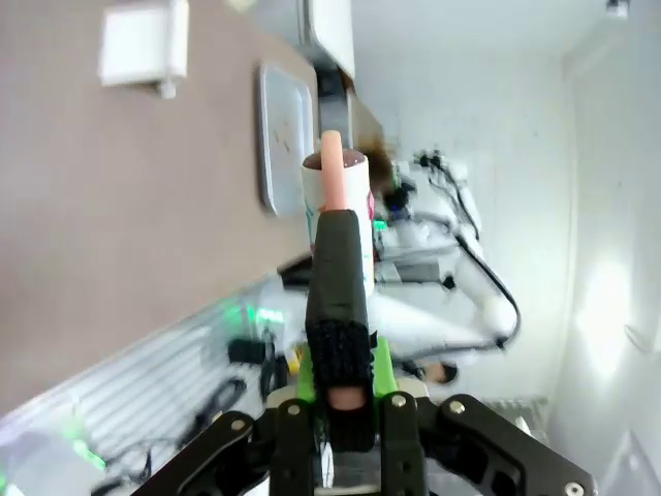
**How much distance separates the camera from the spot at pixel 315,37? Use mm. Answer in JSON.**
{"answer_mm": 1138}

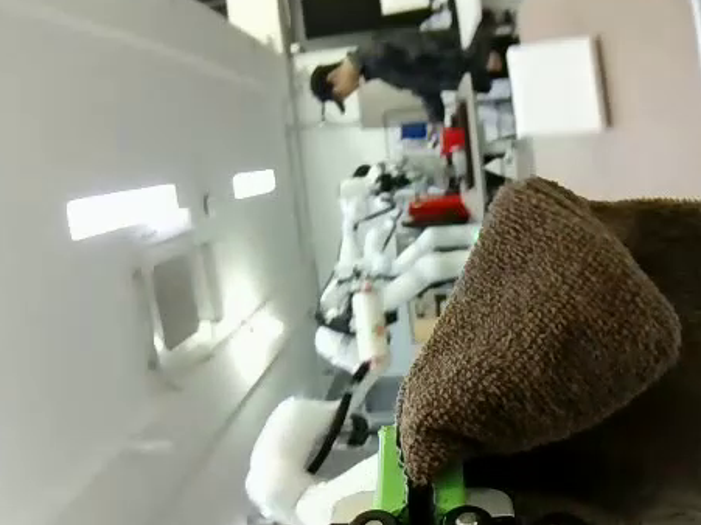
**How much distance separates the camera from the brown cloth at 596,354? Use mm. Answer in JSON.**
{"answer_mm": 100}

